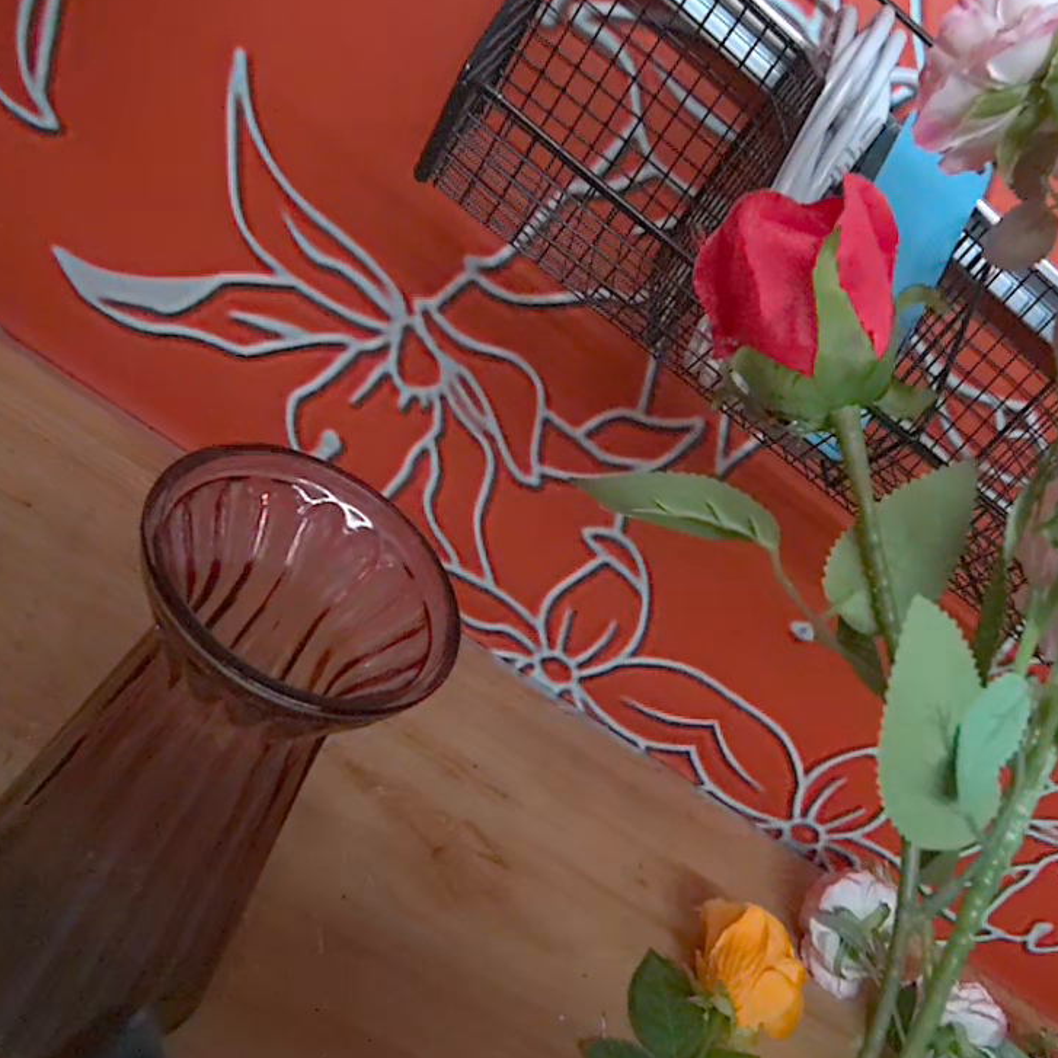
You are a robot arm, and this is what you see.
toward the orange bloom, the camera-relative depth direction for the red rose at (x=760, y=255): farther
depth from camera, the orange bloom vs the brown vase: farther
The horizontal direction the brown vase must move in the image to reach the orange bloom is right.
The red rose is placed, relative to the brown vase, to the right in this shot.
Looking at the image, the red rose is positioned relative to the brown vase in this vertical direction: up.
